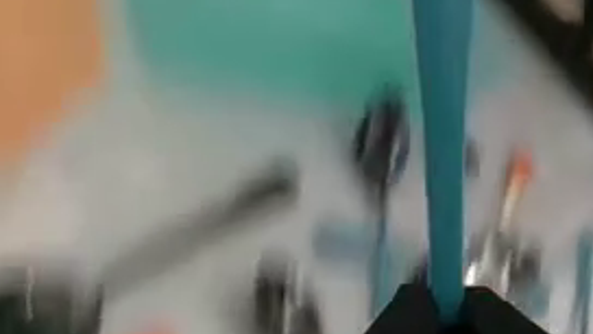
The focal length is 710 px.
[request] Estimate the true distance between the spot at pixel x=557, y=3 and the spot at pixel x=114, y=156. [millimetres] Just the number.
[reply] 545
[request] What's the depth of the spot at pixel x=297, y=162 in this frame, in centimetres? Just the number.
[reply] 40.6
